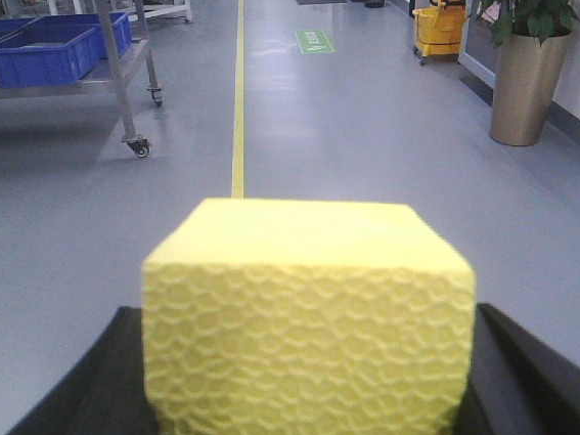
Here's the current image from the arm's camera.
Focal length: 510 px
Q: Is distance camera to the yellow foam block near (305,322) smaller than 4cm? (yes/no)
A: no
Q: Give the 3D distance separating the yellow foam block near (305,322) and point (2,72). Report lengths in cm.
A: 253.2cm
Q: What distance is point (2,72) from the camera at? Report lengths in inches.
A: 86.9in
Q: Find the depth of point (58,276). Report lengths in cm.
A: 174.2cm
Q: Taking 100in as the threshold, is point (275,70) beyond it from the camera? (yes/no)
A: yes
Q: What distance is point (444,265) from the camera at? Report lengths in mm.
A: 85mm
